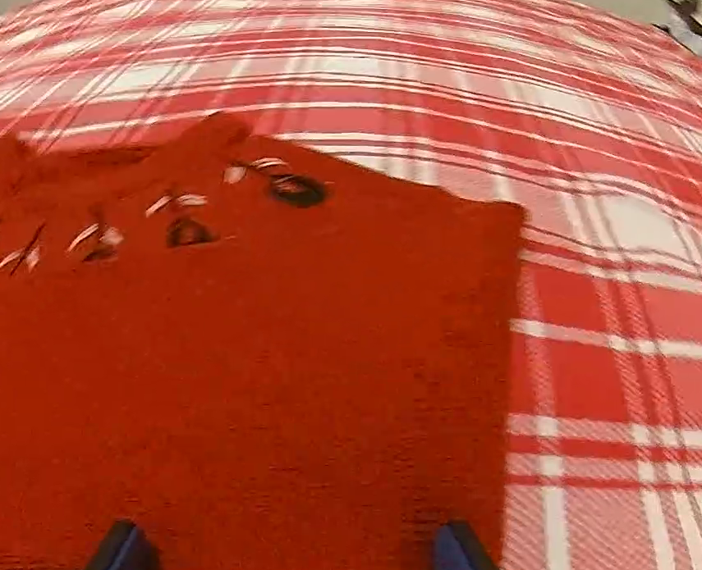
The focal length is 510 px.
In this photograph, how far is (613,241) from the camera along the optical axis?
0.226 meters

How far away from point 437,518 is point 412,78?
1.044 feet

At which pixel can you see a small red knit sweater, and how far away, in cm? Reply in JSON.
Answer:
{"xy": [133, 407], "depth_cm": 12.8}

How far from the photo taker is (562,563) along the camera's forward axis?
114 millimetres

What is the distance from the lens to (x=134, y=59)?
40.1 cm

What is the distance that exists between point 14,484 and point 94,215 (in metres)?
0.138

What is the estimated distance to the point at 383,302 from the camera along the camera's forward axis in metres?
0.164

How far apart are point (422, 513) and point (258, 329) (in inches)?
2.99

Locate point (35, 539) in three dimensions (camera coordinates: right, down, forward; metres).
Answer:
(-0.079, 0.061, 0.096)

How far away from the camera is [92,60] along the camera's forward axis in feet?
1.361

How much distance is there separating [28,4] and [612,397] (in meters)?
1.364

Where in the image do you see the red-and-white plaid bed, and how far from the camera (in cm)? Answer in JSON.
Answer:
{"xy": [694, 367], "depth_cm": 17.2}

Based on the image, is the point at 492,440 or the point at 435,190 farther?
the point at 435,190

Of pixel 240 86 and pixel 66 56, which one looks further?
pixel 66 56

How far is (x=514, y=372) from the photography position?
6.41 inches

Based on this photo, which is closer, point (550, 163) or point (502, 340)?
point (502, 340)

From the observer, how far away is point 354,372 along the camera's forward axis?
0.140 metres

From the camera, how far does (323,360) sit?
14.4 centimetres

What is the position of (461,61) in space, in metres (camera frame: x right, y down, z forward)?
(0.098, -0.196, 0.399)
